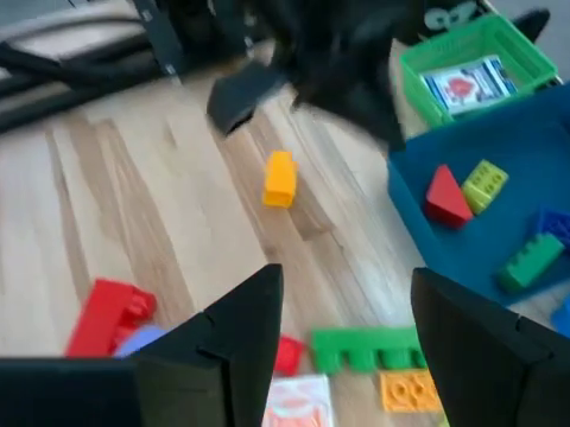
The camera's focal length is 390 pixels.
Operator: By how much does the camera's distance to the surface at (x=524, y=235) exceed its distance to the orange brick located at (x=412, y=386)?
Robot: ~0.07 m.
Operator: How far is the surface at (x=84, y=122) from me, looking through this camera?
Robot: ~0.50 m.
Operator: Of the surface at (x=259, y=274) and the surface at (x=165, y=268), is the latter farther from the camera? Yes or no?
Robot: Yes.
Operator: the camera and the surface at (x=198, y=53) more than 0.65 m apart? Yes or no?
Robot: No.
